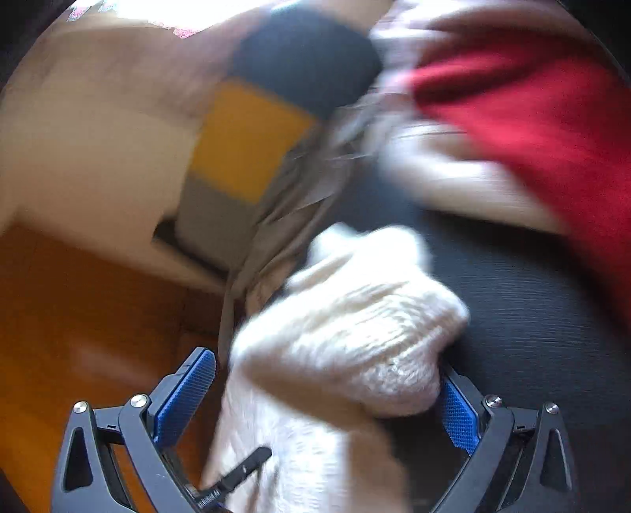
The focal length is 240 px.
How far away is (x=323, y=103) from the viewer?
60.4 cm

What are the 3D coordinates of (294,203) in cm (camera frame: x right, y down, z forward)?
(-6.2, -21.1, 68.6)

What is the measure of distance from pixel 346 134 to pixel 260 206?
0.404 meters

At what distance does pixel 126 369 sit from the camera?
0.926 m

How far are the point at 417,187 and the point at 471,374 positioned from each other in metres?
0.128

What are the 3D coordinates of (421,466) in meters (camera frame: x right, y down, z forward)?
(0.069, 0.124, 0.109)

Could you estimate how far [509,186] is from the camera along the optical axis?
87 millimetres

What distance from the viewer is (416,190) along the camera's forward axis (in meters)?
0.156

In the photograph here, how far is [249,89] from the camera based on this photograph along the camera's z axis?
598mm

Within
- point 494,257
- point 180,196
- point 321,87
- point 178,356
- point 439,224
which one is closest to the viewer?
point 494,257

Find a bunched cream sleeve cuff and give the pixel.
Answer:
[355, 336]

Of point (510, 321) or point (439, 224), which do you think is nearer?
point (510, 321)

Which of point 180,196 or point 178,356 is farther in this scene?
point 178,356

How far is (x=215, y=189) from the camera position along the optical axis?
84.6 centimetres

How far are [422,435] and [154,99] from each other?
3.918 feet

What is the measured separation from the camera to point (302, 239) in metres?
0.632

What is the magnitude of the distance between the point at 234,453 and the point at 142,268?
1.423 meters

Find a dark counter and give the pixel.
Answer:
(532, 315)

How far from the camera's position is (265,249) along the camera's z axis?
2.462 ft
